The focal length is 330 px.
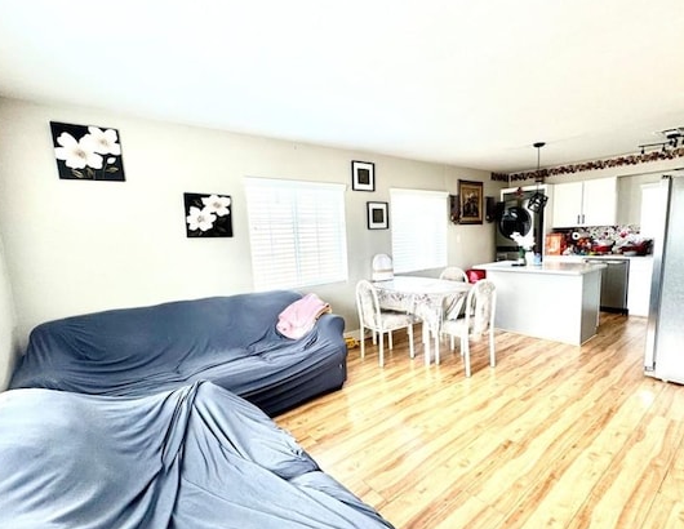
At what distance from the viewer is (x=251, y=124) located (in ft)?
10.4

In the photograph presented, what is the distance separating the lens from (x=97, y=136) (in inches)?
107

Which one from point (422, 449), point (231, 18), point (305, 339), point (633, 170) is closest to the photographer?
point (231, 18)

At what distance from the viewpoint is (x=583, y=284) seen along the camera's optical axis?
3.57 meters

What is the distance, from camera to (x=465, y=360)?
320 centimetres

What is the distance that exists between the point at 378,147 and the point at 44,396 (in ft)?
12.6

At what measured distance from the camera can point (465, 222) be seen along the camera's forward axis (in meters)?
5.72

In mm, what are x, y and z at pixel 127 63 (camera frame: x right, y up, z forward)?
(-1254, 1168, 2058)

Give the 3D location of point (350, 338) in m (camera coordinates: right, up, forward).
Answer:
(0.12, -0.95, 4.12)

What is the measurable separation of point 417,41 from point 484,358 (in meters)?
2.97

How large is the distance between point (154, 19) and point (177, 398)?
184cm

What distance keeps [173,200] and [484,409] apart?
3.19 metres

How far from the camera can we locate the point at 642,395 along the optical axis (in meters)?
2.52

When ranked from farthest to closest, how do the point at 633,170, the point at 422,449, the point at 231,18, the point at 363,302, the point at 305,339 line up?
the point at 633,170
the point at 363,302
the point at 305,339
the point at 422,449
the point at 231,18

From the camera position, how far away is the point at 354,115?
300cm

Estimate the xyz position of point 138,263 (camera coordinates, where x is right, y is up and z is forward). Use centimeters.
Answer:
(-175, -1, 292)

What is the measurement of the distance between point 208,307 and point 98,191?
1255 mm

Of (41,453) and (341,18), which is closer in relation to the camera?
(41,453)

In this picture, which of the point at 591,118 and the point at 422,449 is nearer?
the point at 422,449

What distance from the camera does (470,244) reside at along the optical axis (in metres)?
5.91

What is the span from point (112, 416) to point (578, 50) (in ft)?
10.4

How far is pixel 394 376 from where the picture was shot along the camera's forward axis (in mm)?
3159

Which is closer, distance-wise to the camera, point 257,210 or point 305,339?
point 305,339
